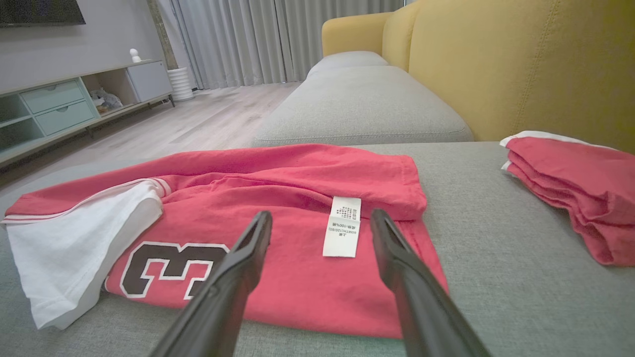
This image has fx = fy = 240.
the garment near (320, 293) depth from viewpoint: 0.163 m
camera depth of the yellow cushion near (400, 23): 1.513 m
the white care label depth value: 0.192 m
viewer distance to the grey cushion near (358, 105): 0.642 m
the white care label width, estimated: 0.025 m
